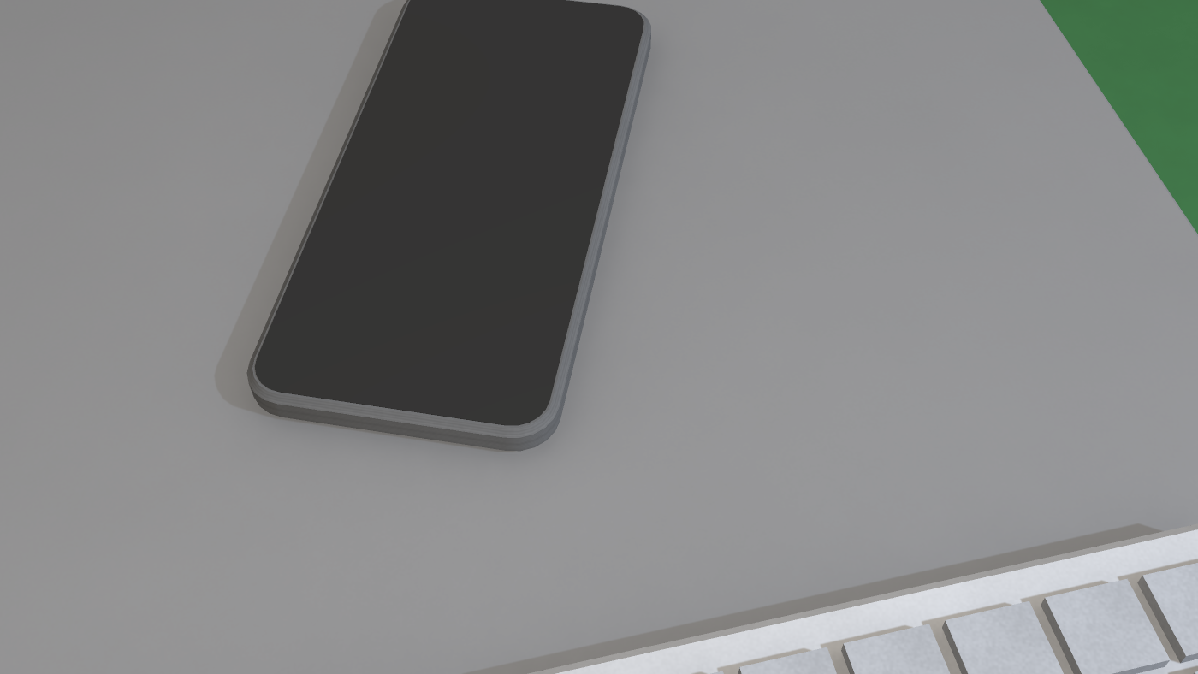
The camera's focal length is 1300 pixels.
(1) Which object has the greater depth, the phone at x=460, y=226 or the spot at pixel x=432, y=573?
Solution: the phone at x=460, y=226
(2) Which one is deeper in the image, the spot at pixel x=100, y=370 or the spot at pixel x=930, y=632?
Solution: the spot at pixel x=100, y=370
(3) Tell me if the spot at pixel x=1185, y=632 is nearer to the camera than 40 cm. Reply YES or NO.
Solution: YES
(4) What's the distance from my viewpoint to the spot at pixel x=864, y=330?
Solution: 29.3 cm
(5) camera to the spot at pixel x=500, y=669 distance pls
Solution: 24.5 cm
